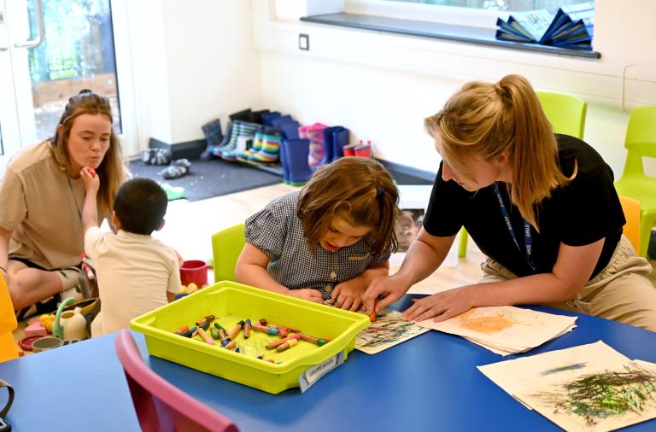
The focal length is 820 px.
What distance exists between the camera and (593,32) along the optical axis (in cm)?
364

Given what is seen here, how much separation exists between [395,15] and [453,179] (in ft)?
10.4

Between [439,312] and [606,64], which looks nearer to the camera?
[439,312]

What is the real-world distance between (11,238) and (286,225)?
58.1 inches

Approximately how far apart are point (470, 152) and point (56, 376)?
945mm

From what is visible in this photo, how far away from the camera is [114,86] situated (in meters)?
5.33

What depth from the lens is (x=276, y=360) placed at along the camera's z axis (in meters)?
1.57

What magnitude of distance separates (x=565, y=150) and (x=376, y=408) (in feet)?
2.70

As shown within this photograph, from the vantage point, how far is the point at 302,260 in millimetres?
2068

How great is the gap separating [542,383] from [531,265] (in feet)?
1.75

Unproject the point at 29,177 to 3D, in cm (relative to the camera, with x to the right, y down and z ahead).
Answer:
(-107, -14, 292)

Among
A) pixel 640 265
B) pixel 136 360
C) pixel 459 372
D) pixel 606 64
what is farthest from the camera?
pixel 606 64

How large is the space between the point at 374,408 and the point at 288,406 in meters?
0.15

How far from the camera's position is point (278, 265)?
2.09m

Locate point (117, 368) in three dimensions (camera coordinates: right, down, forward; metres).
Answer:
(-0.40, 0.29, 1.57)

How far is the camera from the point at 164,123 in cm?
535

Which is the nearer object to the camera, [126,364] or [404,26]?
[126,364]

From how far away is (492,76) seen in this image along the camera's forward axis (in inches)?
158

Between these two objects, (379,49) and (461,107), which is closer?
(461,107)

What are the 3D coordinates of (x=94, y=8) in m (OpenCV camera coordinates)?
(-1.46, -1.30, 5.10)

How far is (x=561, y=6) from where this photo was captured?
13.2ft

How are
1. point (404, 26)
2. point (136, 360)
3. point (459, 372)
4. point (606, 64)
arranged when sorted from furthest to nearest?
point (404, 26)
point (606, 64)
point (459, 372)
point (136, 360)

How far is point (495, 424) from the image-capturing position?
136 centimetres
